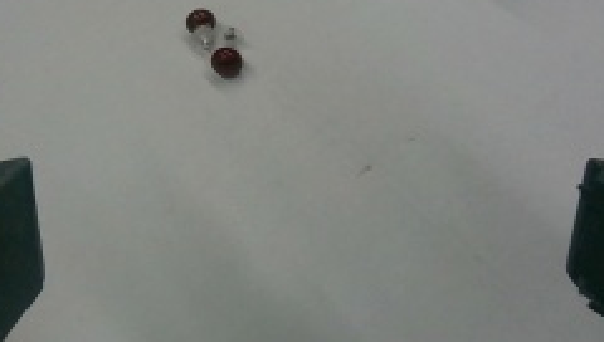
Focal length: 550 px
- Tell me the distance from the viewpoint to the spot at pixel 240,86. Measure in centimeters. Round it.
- 20cm.
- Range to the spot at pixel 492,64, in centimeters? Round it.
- 19cm.
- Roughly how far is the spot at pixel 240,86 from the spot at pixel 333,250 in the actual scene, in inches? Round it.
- 3in.
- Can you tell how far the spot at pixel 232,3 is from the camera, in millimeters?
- 214mm.
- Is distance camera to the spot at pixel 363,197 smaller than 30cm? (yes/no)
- Yes.
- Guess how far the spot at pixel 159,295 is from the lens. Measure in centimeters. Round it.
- 16cm.
